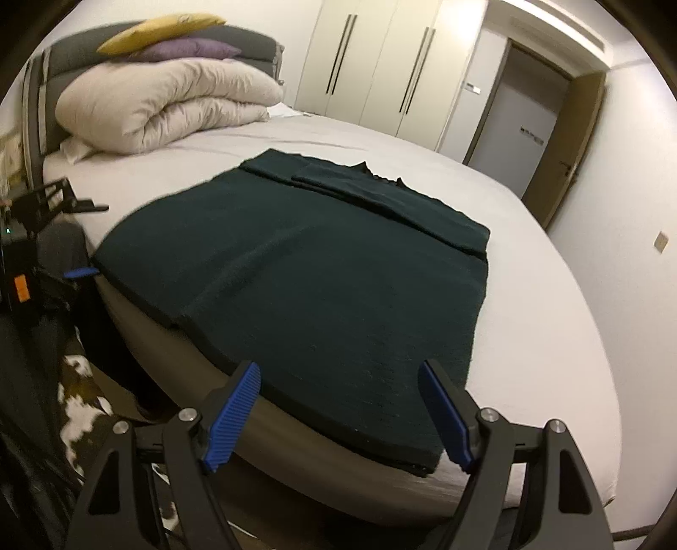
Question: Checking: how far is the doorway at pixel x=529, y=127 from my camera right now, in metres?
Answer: 2.007 m

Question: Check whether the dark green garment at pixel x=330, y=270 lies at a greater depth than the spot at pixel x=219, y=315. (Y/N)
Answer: Y

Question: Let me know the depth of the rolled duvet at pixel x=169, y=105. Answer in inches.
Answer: 20.2 in

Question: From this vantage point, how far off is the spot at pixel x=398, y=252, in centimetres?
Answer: 31.5 cm

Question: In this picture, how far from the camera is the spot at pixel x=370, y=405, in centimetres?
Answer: 16.1 cm

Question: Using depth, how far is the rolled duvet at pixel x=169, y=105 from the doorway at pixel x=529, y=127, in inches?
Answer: 137.8 in

